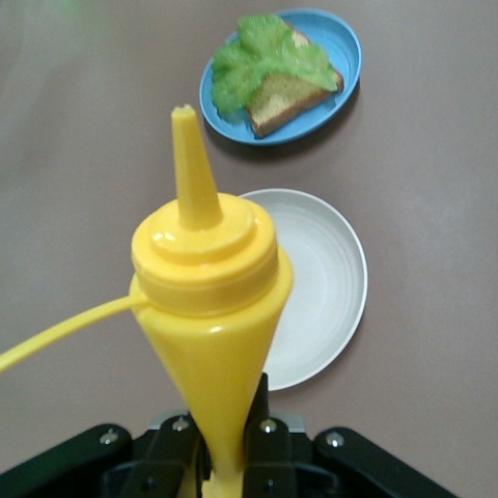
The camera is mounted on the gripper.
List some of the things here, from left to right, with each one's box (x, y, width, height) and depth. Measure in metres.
blue plate: [200, 8, 161, 137], 0.478 m
green lettuce leaf: [212, 16, 125, 99], 0.464 m
white plate: [242, 189, 125, 201], 0.377 m
bread slice: [247, 30, 96, 107], 0.460 m

